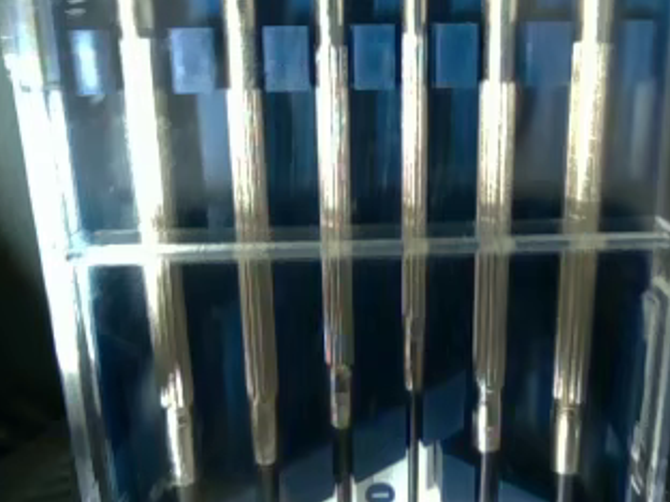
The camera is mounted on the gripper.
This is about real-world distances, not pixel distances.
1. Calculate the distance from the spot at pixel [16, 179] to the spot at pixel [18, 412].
Best guess: 6.5 cm.
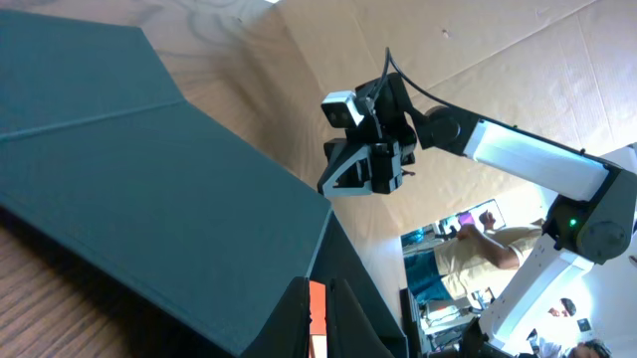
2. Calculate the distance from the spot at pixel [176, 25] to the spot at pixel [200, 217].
Best guess: 29.5 cm.
